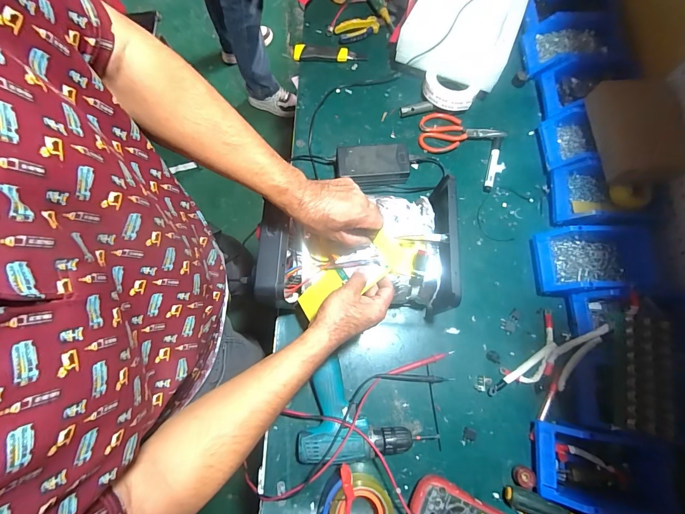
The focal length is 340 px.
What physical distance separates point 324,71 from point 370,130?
199mm

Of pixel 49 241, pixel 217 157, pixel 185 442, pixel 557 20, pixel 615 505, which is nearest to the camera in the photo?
pixel 49 241

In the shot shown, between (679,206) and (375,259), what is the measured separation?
0.586 meters

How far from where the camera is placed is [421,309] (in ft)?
2.138

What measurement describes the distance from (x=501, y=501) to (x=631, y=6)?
1073 mm

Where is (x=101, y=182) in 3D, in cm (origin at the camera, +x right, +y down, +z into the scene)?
(-15.9, -4.9, 22.2)

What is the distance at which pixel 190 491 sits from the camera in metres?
0.307

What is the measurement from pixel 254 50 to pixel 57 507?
1453mm

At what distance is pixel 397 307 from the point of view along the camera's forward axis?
0.652m

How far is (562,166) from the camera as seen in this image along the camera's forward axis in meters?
0.680

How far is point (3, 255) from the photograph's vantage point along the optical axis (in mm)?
163

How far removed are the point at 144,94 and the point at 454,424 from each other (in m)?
0.653

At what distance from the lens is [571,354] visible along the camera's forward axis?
1.941 feet

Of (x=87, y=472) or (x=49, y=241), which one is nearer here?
(x=49, y=241)

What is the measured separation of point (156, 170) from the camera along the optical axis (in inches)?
12.71

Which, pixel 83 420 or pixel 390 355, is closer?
pixel 83 420

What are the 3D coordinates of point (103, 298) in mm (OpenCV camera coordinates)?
(-156, 27, 220)

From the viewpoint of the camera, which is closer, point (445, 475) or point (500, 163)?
point (445, 475)

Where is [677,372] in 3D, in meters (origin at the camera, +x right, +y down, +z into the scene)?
(0.509, 0.176, 0.512)

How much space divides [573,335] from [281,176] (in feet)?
1.915

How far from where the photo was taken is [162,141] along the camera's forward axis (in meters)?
0.355

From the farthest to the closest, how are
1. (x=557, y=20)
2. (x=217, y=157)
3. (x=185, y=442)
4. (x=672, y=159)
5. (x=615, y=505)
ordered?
(x=557, y=20) > (x=672, y=159) > (x=615, y=505) > (x=217, y=157) > (x=185, y=442)

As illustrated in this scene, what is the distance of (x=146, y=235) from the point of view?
10.43 inches
